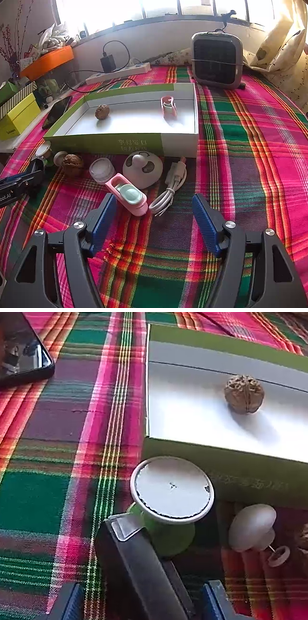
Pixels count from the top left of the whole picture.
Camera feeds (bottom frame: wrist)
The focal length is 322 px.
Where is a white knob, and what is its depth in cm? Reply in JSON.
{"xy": [252, 526], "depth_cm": 13.1}
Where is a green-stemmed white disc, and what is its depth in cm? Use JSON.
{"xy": [173, 495], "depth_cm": 12.4}
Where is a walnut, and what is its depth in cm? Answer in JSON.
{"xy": [244, 393], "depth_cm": 20.0}
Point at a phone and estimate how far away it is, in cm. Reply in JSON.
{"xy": [0, 352], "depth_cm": 22.4}
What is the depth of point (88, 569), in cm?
13.5
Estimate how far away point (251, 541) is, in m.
0.132
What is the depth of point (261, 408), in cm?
22.3
